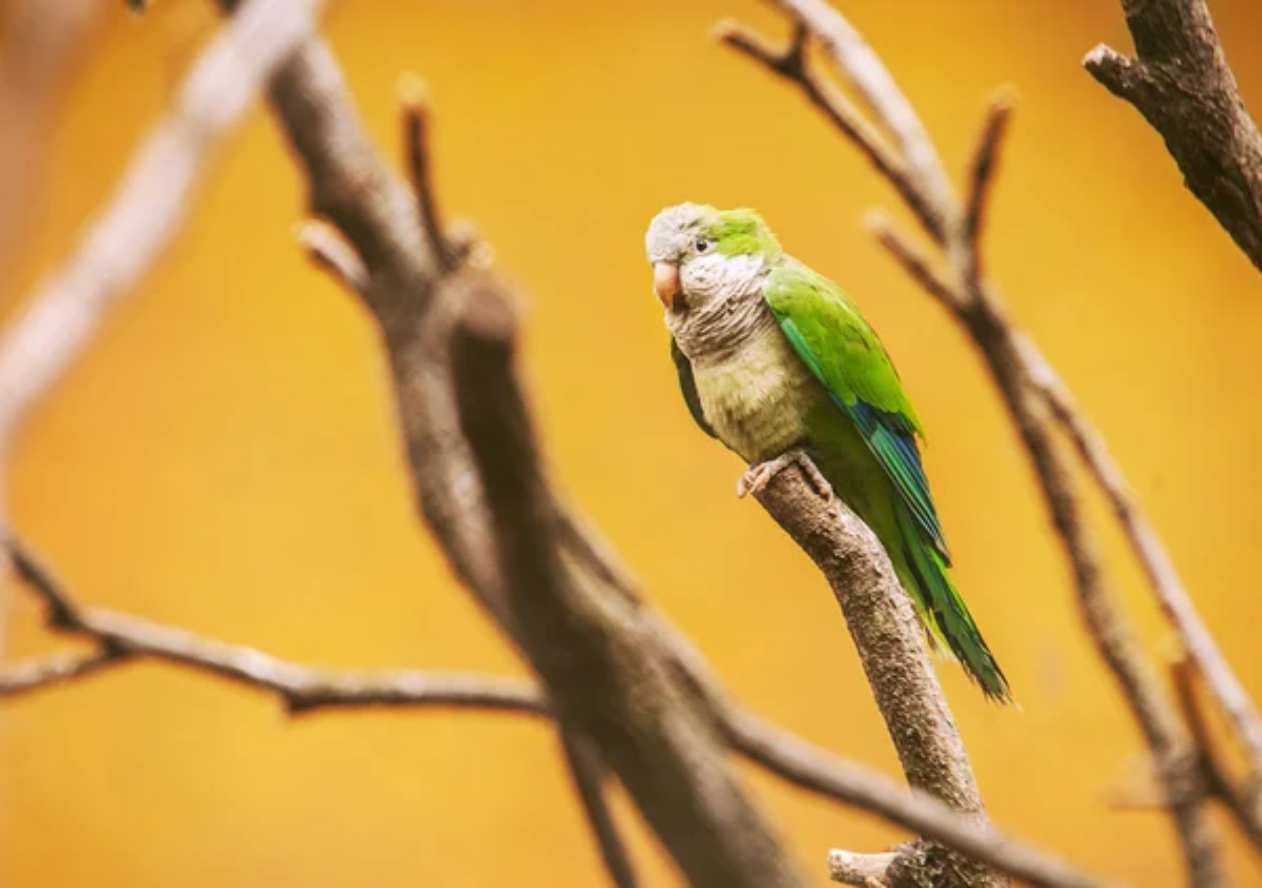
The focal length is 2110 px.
**How wide is the green parrot at x=806, y=398, for grasping purposes?**
approximately 0.090 metres

**What's the distance from my viewpoint to the green parrot at x=806, y=398?**
approximately 1.065 metres

**Which is farther from the spot the photo was taken from, the bare branch at x=467, y=522 or the thin twig at x=833, y=110?**
the thin twig

**How long does the green parrot at x=806, y=398 measure from end to end?**
approximately 0.297 metres

**how wide the bare branch at x=467, y=522 is?**
approximately 0.040 metres

